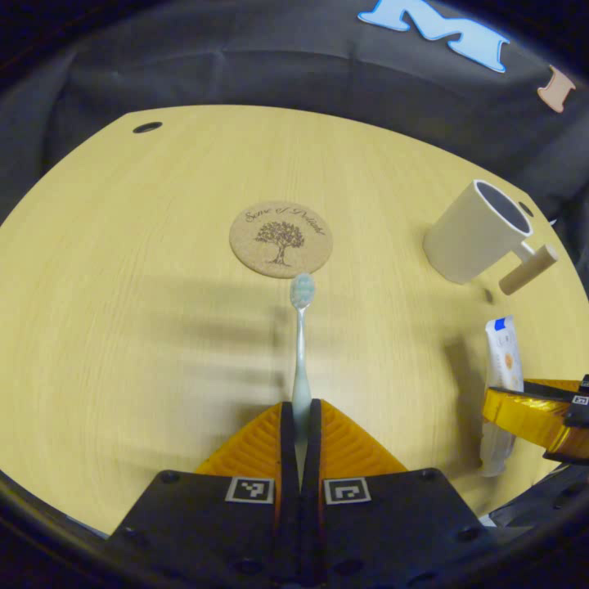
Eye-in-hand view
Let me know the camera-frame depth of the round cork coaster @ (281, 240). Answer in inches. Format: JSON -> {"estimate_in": 9.7}
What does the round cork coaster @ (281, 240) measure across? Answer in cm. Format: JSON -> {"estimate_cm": 10.1}
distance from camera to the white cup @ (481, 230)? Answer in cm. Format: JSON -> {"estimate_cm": 21.2}
